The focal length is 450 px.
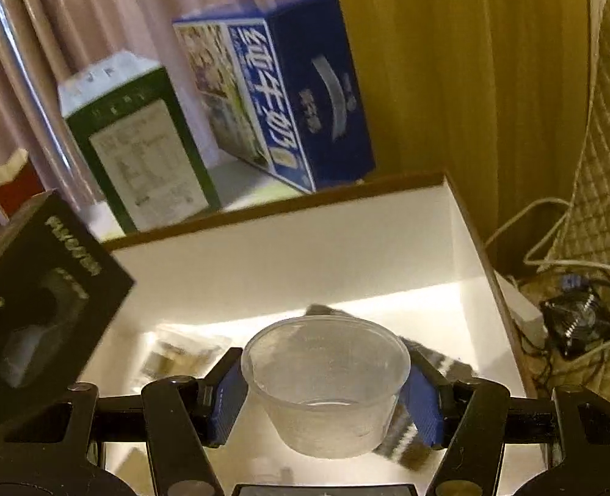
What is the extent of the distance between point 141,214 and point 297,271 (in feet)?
0.820

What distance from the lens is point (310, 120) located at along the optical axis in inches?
18.75

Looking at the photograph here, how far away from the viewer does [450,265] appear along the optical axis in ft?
1.219

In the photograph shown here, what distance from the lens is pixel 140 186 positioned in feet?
1.678

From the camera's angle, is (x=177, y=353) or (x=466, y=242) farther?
(x=177, y=353)

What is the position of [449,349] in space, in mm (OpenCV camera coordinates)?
(112, 79, 339)

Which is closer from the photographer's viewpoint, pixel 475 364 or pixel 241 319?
pixel 475 364

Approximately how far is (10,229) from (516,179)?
79.7 centimetres

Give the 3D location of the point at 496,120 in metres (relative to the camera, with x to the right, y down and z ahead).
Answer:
(0.318, -0.214, 0.696)

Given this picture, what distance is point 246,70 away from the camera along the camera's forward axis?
1.617 ft

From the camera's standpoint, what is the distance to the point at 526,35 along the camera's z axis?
1.995 ft

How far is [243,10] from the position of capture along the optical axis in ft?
1.487

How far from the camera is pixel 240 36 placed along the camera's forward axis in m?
0.458

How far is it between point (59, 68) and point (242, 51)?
1141 mm

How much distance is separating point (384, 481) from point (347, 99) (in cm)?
38.7

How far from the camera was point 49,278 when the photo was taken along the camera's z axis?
20.3 cm

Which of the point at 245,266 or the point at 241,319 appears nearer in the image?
the point at 245,266
